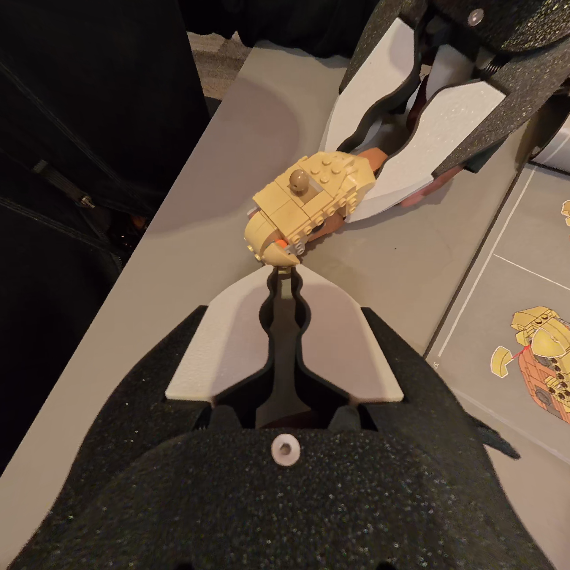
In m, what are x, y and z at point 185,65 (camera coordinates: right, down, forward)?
(-0.088, -0.193, 0.210)

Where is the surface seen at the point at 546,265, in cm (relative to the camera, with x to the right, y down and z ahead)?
(17.1, -1.3, 15.6)

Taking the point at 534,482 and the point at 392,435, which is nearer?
the point at 392,435

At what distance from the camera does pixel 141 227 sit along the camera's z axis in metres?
0.21

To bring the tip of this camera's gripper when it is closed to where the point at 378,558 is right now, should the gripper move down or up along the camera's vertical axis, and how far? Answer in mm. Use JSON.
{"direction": "down", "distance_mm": 52}

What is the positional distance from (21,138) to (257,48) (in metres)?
0.26

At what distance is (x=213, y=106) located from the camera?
14.61 inches

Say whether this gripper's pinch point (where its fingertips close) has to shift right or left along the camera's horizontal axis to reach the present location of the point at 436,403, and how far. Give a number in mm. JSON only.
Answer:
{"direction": "right", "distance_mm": 40}

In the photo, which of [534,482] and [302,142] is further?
[302,142]

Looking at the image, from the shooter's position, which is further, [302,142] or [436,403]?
[302,142]

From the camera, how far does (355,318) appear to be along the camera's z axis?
3.55 inches

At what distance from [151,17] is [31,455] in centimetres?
30.8

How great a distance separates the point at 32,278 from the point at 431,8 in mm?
271

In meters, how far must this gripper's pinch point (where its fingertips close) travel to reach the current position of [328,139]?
0.09

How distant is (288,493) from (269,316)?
0.07 metres

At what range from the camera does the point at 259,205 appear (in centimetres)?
13.4

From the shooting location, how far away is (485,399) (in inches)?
5.37

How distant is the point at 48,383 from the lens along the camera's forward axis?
181mm

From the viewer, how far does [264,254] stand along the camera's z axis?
5.35 inches

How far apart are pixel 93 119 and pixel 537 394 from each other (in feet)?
1.04

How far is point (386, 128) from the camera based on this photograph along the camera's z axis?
211 millimetres

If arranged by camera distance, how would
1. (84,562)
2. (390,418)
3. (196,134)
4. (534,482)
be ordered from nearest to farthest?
(84,562) < (390,418) < (534,482) < (196,134)

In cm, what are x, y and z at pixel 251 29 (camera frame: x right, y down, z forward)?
(-3.7, -27.7, 26.0)

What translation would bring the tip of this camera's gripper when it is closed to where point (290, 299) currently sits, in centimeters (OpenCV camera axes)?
(0.4, 2.0, 2.6)

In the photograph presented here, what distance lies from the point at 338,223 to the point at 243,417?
5.69 inches

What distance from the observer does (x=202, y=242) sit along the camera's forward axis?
0.19m

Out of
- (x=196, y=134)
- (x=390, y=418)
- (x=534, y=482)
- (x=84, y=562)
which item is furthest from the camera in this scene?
(x=196, y=134)
